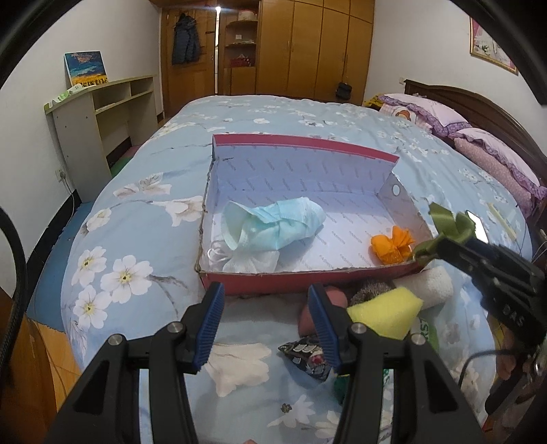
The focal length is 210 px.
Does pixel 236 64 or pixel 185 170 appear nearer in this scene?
pixel 185 170

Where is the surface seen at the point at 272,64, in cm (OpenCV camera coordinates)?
(9.9, -220.0, 207.1)

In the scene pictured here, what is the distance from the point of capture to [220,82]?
244.8cm

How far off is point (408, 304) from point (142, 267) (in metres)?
0.25

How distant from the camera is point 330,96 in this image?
7.941 feet

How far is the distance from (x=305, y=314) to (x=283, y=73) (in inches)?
116.98

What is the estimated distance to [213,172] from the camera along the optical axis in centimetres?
25.9

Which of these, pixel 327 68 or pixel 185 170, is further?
pixel 327 68

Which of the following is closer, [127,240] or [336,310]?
[336,310]

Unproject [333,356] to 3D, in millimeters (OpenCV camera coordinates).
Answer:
(27, 48, 69)

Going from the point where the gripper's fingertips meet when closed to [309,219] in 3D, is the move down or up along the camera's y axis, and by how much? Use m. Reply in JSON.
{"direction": "up", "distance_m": 0.050}

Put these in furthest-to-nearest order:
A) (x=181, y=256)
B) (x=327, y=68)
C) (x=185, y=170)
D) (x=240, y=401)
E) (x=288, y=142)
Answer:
(x=327, y=68), (x=185, y=170), (x=288, y=142), (x=181, y=256), (x=240, y=401)

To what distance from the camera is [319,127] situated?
623 mm

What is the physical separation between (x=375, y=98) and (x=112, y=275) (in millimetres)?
2703

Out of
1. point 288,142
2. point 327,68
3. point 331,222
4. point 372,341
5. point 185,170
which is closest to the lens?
point 372,341

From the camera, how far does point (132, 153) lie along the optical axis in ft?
5.58

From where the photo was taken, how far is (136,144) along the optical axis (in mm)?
1801

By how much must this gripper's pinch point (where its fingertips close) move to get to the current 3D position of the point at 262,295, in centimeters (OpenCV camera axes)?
(-0.2, 2.8, 7.3)

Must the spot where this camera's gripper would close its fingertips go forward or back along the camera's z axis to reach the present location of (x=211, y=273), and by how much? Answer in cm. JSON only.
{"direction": "forward", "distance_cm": 3.5}

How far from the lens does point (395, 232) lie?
0.25 metres

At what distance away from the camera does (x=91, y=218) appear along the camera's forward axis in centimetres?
25.9

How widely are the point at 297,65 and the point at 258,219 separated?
115.59 inches

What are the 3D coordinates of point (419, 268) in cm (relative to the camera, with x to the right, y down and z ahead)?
(18.7, 4.2, 20.1)

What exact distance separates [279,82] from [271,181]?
9.083 ft

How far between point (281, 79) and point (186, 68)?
4.718 feet

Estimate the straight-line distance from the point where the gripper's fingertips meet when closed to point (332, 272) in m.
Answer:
0.07

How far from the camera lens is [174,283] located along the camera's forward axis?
20.0cm
